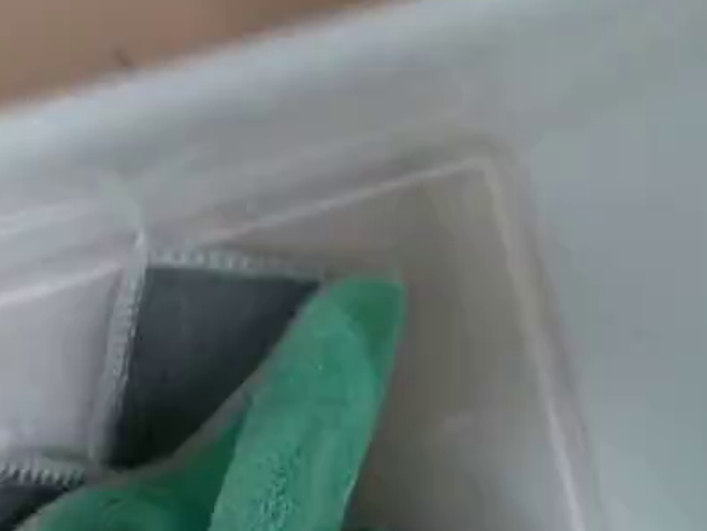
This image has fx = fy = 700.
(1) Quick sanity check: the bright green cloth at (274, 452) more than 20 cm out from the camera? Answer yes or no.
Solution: No.
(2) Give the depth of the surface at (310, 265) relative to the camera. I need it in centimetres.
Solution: Approximately 17.4 cm.
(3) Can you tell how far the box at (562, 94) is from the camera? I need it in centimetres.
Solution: About 19.1 cm.
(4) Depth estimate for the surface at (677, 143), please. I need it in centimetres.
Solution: It's 19.9 cm away.
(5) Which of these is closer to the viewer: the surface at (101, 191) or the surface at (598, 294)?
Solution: Looks like the surface at (101, 191).
